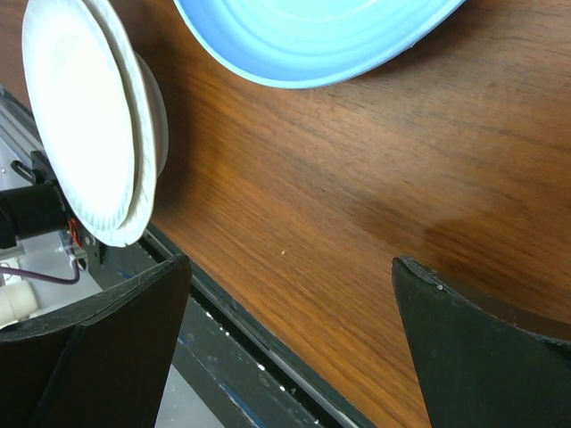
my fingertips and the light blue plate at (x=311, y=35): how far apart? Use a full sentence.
The separation between the fingertips and the light blue plate at (x=311, y=35) measures 107 mm.

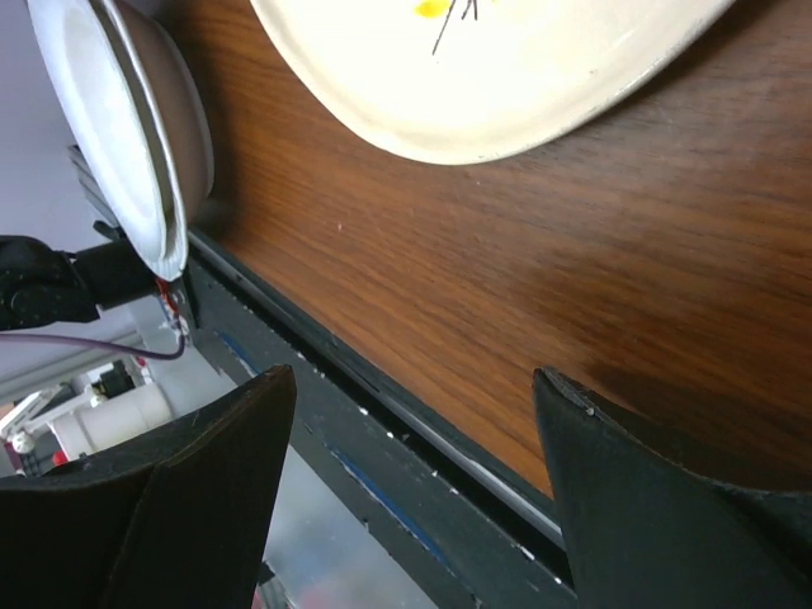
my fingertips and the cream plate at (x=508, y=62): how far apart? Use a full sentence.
The separation between the fingertips and the cream plate at (x=508, y=62) measures 87 mm.

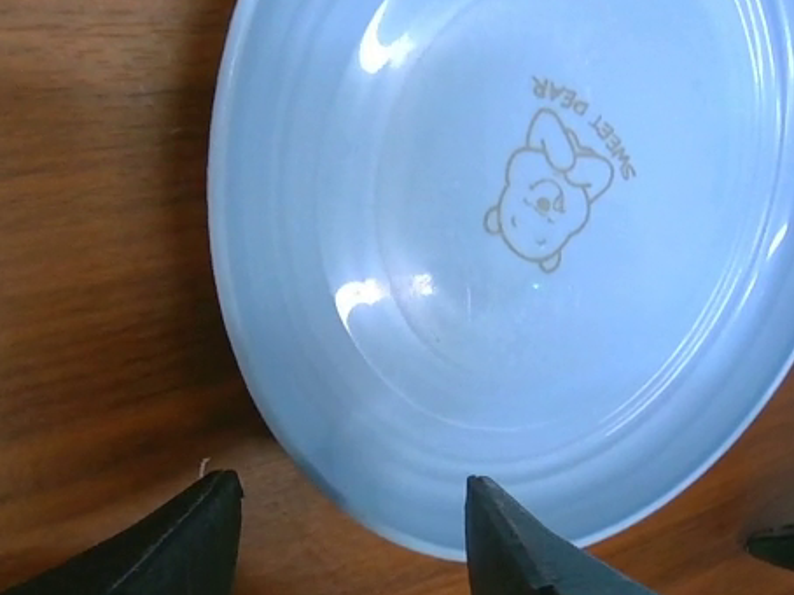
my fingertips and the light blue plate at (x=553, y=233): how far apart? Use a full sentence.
The separation between the fingertips and the light blue plate at (x=553, y=233) measures 93 mm.

